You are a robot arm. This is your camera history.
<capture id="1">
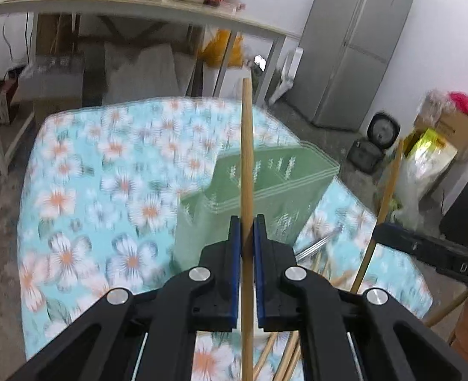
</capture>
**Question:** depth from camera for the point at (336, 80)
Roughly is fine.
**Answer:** 1.8 metres

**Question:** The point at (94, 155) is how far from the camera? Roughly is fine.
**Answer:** 0.4 metres

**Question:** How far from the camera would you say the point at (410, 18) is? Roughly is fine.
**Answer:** 1.6 metres

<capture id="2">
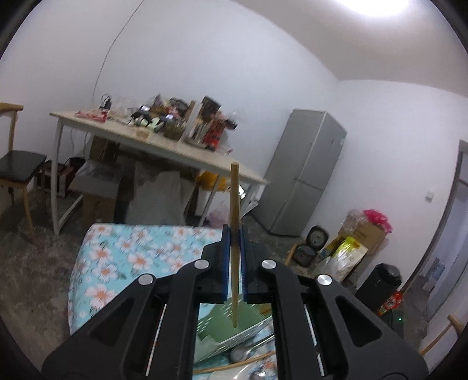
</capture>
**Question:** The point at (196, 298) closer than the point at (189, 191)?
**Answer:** yes

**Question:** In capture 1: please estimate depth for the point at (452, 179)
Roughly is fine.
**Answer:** 1.5 metres

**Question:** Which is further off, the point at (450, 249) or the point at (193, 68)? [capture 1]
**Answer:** the point at (193, 68)

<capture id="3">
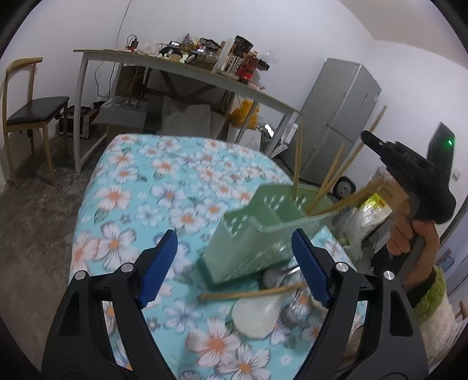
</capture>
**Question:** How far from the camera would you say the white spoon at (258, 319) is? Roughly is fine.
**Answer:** 0.2 metres

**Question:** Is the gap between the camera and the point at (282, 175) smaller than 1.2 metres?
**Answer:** yes

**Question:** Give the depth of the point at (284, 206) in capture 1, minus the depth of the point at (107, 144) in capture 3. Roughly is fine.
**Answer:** -0.6 metres

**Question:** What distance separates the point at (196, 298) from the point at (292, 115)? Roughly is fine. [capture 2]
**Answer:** 2.6 metres

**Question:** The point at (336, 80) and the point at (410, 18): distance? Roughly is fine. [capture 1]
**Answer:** 1.1 metres

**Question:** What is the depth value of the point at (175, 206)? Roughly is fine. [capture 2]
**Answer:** 1.4 metres

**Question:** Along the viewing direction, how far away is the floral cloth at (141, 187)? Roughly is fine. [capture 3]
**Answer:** 0.3 metres

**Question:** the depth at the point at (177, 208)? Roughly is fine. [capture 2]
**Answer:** 1.4 metres

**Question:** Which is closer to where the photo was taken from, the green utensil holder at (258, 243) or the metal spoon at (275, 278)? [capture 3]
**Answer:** the green utensil holder

